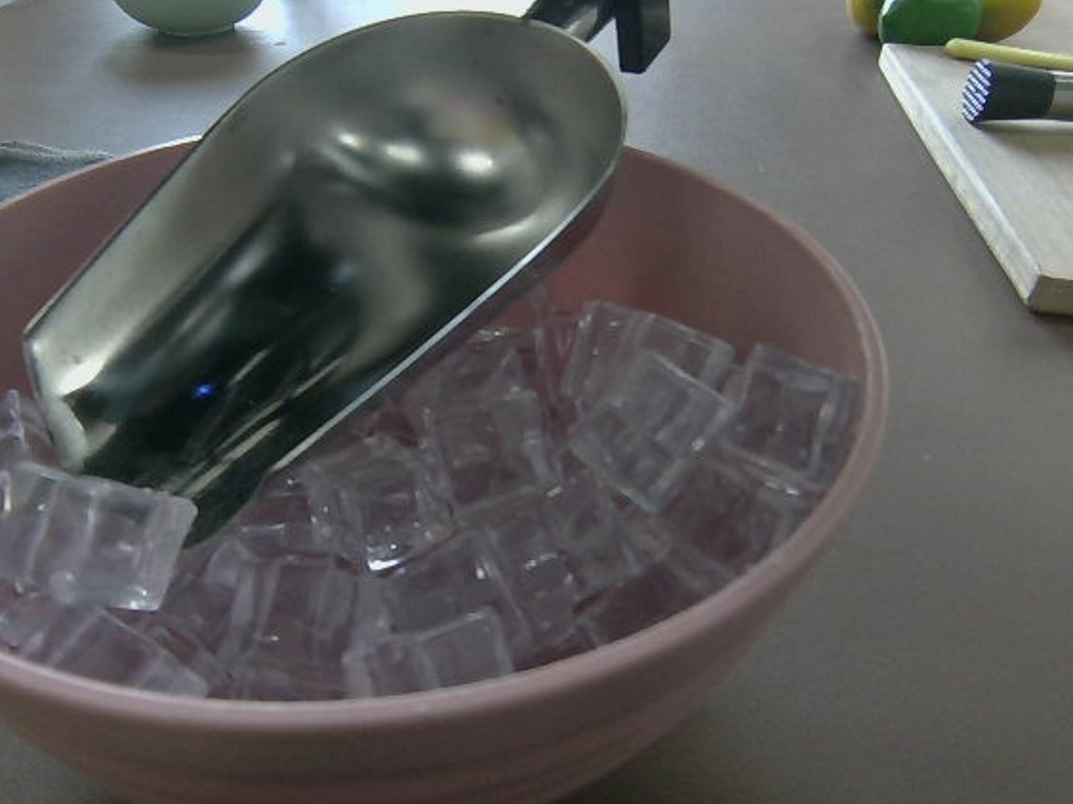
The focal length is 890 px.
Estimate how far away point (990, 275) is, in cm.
37.7
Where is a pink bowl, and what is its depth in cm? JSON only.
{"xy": [486, 751], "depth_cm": 11.3}
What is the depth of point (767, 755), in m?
0.201
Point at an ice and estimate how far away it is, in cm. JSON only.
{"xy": [84, 540], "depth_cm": 15.8}
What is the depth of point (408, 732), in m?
0.105
